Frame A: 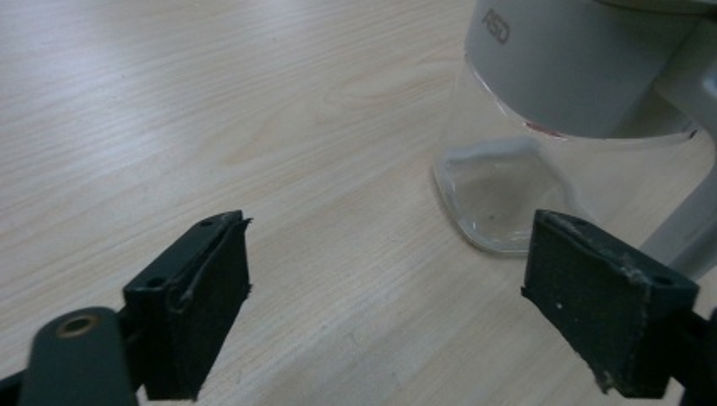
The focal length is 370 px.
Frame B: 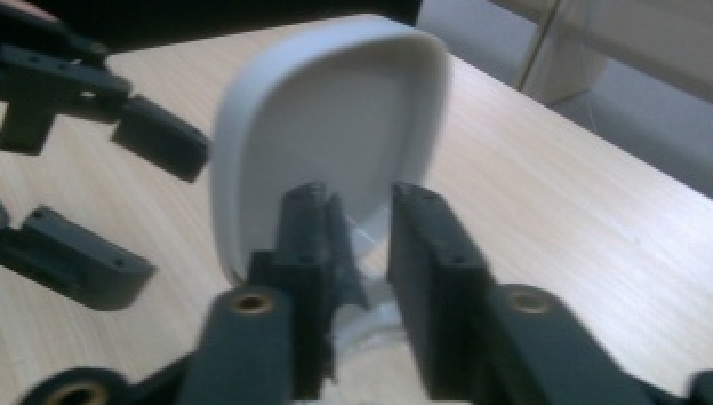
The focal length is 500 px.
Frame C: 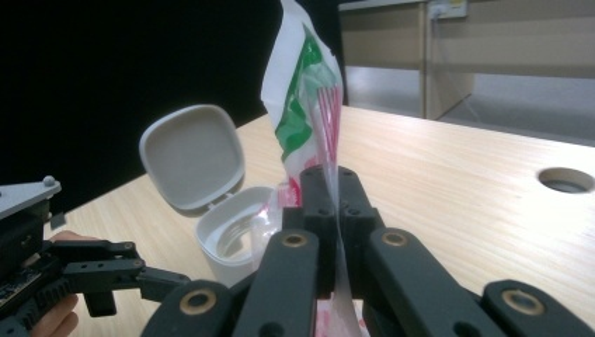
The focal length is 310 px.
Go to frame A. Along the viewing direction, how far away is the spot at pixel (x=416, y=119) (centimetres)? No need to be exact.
22 centimetres
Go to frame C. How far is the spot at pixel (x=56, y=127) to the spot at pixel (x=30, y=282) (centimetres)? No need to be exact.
58 centimetres
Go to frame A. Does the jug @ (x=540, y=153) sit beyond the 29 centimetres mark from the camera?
no
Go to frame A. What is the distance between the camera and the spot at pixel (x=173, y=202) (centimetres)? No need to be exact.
17 centimetres
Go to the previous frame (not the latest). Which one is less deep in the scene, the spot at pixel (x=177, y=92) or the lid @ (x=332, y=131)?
the lid @ (x=332, y=131)
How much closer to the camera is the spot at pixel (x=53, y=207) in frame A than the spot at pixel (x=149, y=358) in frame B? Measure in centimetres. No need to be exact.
7 centimetres
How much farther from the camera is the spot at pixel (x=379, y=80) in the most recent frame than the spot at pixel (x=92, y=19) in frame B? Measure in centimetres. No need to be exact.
172 centimetres
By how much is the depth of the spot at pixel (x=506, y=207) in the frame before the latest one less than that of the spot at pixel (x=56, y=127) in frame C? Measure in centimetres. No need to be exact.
25 centimetres
